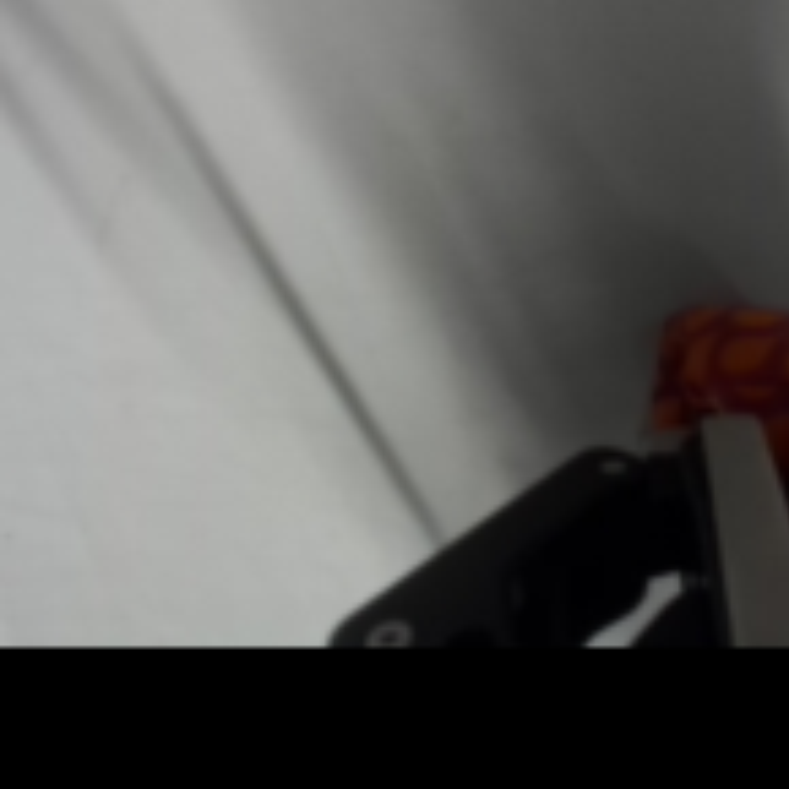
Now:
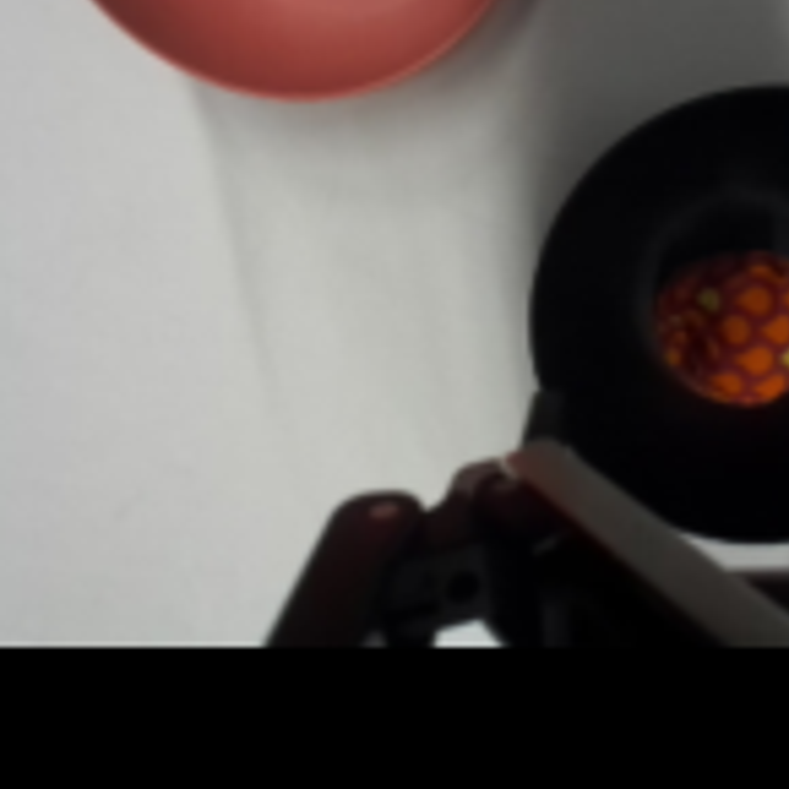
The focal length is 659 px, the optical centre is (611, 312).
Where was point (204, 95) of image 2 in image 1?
out of view
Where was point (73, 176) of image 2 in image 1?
out of view
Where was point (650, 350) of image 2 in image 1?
out of view
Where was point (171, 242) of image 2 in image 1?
out of view
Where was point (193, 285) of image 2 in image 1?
out of view
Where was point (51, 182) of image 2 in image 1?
out of view
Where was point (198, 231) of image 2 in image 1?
out of view
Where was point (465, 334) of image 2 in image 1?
out of view
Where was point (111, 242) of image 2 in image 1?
out of view
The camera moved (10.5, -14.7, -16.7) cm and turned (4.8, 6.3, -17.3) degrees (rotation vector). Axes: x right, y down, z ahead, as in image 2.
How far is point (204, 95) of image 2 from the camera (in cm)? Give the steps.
Match in image 1: out of view, so can't triangulate
Estimated depth ≈ 28.6 cm
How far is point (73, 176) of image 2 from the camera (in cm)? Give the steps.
Match in image 1: out of view, so can't triangulate
Estimated depth ≈ 29.2 cm
